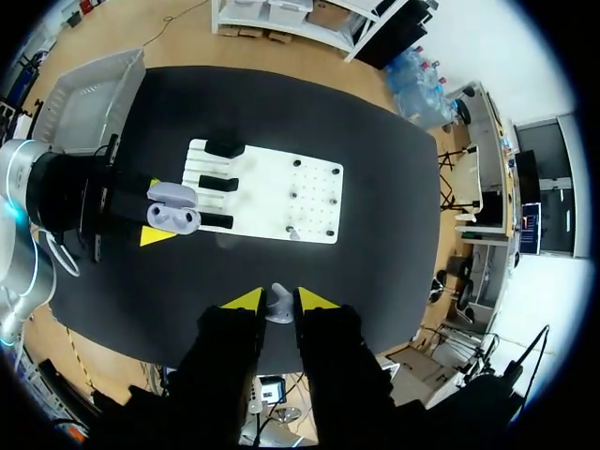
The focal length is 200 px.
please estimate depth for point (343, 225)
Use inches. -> The depth is 15.3 in.
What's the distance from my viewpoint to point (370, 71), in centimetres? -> About 131.8 cm.
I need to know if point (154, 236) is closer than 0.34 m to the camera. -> yes
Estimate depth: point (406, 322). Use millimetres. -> The camera is 454 mm from point (406, 322).
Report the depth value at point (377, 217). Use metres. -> Depth: 0.410 m.
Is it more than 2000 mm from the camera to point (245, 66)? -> no
